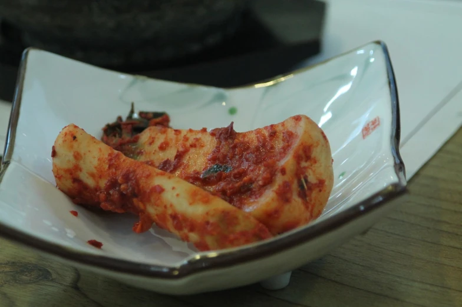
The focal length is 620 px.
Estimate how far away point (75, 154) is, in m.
0.212
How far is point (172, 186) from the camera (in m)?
0.192
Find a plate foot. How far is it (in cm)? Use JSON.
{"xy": [277, 282], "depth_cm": 19.4}
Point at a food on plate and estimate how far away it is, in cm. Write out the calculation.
Pixel: (238, 163)
Endpoints: (104, 130), (332, 186)
Span in pixels = sqrt((332 - 104)^2 + (186 - 130)^2) = 235 px
Real span: about 7.7 cm
Depth = focal length * real span / span in pixels = 620 * 7.7 / 235 = 20.3 cm
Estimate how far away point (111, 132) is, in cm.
25.5
